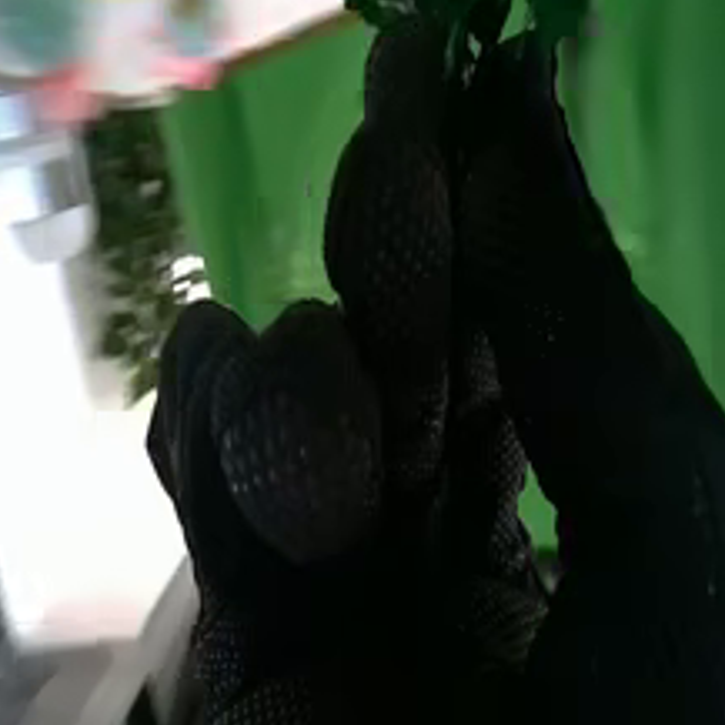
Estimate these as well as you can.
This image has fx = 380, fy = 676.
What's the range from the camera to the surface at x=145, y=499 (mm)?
2775 mm.
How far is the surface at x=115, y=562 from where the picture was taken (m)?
2.634 m.
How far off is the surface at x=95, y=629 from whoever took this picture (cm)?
273.8 cm.
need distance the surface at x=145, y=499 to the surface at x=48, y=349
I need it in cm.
82.4 cm.
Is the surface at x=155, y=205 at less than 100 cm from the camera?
No.
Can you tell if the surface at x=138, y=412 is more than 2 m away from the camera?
Yes.
